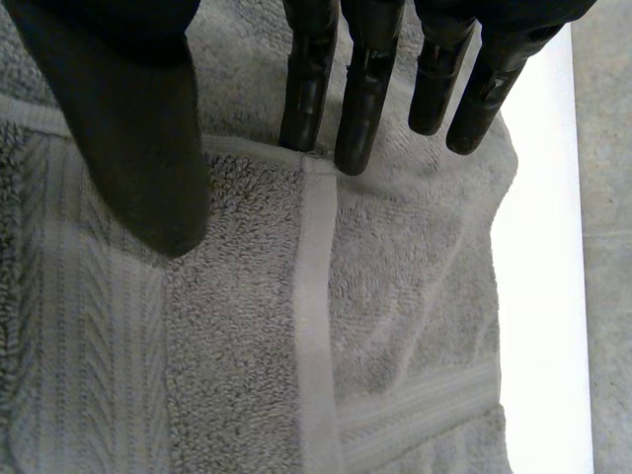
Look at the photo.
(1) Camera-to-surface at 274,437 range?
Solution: 148 mm.
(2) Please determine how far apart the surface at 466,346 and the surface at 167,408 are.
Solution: 207 mm.
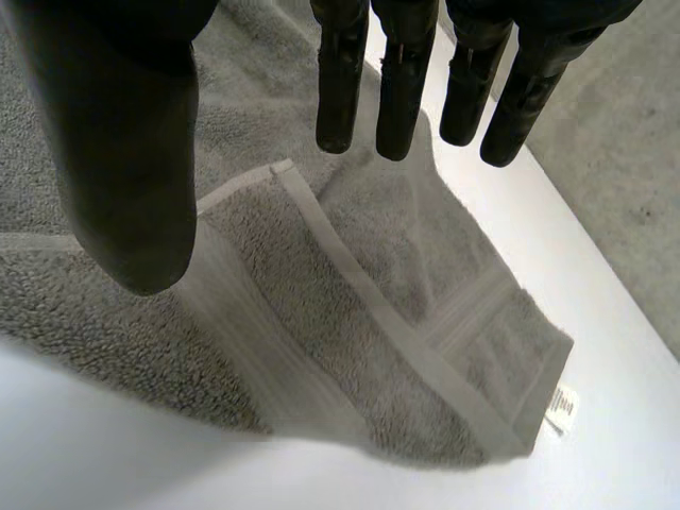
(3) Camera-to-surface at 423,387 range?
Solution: 247 mm.
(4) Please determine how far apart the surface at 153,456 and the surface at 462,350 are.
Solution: 201 mm.
